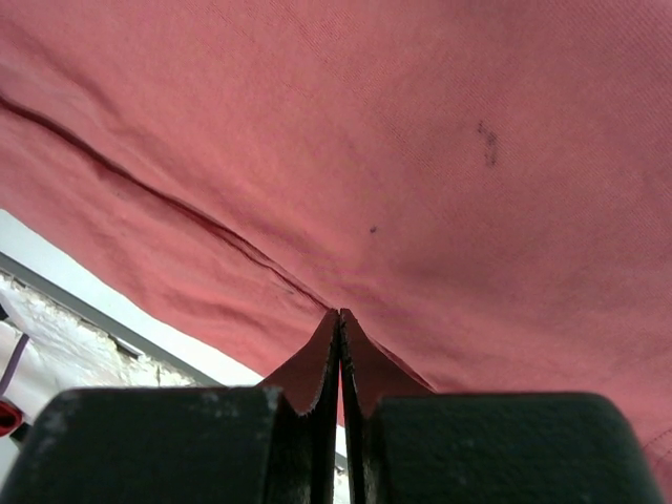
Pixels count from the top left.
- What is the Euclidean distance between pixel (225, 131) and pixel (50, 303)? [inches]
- roughly 10.3in
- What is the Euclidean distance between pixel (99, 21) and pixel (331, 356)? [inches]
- roughly 5.5in
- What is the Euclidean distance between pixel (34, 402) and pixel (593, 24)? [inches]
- roughly 29.1in
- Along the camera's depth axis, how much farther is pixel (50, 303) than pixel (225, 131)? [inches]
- Pixel (50, 303) is 6.6in farther back.
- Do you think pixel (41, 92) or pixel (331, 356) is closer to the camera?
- Pixel (331, 356), by the look of it.
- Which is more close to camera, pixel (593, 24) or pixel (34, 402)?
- Pixel (593, 24), it seems.
